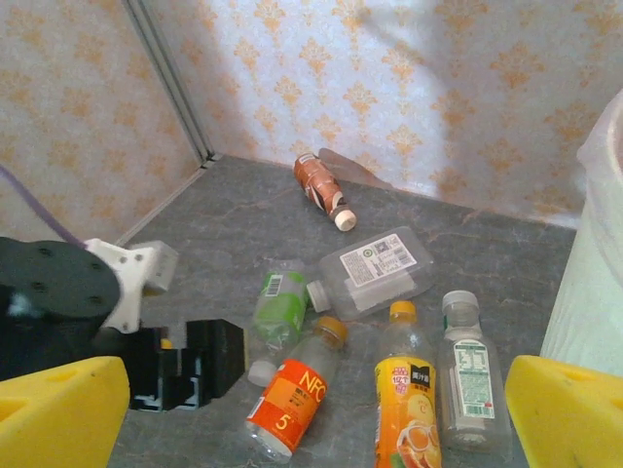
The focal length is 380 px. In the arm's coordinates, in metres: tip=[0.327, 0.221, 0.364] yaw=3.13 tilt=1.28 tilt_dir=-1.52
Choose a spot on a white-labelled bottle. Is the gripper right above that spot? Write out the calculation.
White-labelled bottle: at (472, 374)
Where the gripper would land: below the picture
Error right in the picture ≈ 0.098 m
Error up in the picture ≈ 0.127 m
Picture right, in the arm's axes = (cos(yaw), sin(yaw)) = (cos(3.13), sin(3.13)) = (-1.000, 0.012)
Picture up, in the arm's axes = (-sin(yaw), cos(yaw)) = (-0.012, -1.000)
Move = error right × picture right + error up × picture up = 0.098 × (-1.000, 0.012) + 0.127 × (-0.012, -1.000) = (-0.100, -0.126) m
Goal = tip + move = (0.327, 0.221) + (-0.100, -0.126) = (0.227, 0.095) m
Length of the move = √((-0.100)² + (-0.126)²) = 0.161 m
Lined up (within 0.02 m)? 0.161 ≥ 0.02, so no
